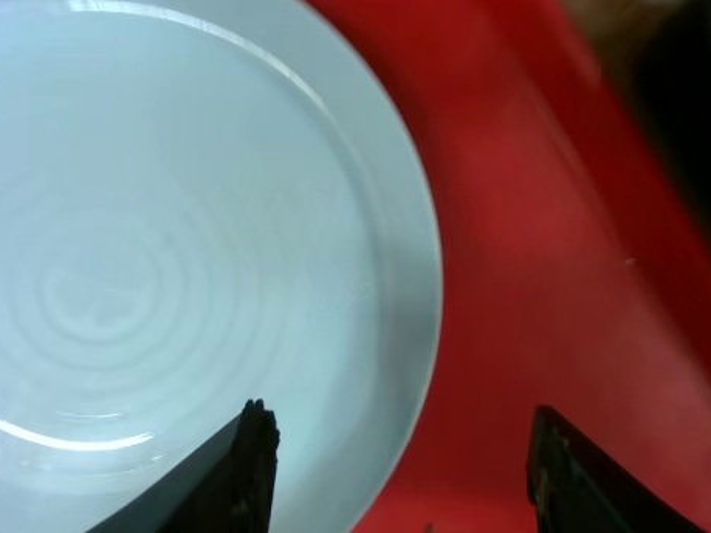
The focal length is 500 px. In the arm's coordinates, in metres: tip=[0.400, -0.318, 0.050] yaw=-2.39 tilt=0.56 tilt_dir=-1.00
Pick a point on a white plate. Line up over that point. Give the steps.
White plate: pixel (174, 253)
Going straight down, the gripper lands at: (381, 389)
Offset right in the picture ~ -0.059 m
Offset up in the picture ~ 0.038 m
Picture right, in the arm's axes = (cos(yaw), sin(yaw)) = (cos(-2.39), sin(-2.39)) = (-0.731, -0.683)
Picture up, in the arm's axes = (-sin(yaw), cos(yaw)) = (0.683, -0.731)
Move = offset right * picture right + offset up * picture up = -0.059 * (-0.731, -0.683) + 0.038 * (0.683, -0.731) = (0.069, 0.013) m
Target = tip + move = (0.400, -0.318) + (0.069, 0.013) = (0.469, -0.305) m
Length of the move = sqrt(0.069**2 + 0.013**2) = 0.070 m
Lined up before moving (within 0.02 m)? 0.070 >= 0.02, so no
